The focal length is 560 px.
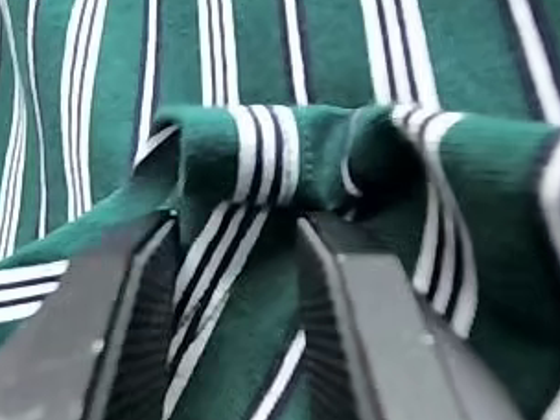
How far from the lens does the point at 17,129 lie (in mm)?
168

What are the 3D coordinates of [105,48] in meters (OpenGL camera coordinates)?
(-0.048, 0.045, -0.147)

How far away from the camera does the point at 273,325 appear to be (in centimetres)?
9.6

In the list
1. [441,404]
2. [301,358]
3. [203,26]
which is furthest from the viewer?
[203,26]

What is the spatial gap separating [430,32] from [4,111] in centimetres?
13.9

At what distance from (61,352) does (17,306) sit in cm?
3.9

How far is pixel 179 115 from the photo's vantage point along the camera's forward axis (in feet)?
0.308

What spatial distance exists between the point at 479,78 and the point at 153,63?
78 mm

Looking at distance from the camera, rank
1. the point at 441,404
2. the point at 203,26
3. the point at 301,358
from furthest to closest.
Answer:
the point at 203,26 > the point at 301,358 > the point at 441,404

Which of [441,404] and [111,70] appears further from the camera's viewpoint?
[111,70]

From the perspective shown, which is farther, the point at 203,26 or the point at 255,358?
the point at 203,26

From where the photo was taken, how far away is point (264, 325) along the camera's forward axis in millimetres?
98

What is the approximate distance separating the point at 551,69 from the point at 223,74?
0.066m

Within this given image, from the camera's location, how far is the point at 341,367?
0.207 feet

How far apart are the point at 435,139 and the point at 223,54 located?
6.5 cm

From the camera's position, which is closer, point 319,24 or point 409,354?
point 409,354

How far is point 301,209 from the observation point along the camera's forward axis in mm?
94

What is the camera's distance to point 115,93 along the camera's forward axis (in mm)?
141

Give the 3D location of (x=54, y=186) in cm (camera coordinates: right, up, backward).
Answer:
(-6.2, 0.6, -14.7)

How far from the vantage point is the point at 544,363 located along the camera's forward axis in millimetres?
76

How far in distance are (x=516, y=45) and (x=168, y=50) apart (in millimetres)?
80

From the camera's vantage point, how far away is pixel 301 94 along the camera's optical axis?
0.117 meters

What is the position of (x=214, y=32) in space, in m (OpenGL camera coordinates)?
(-0.016, 0.044, -0.132)
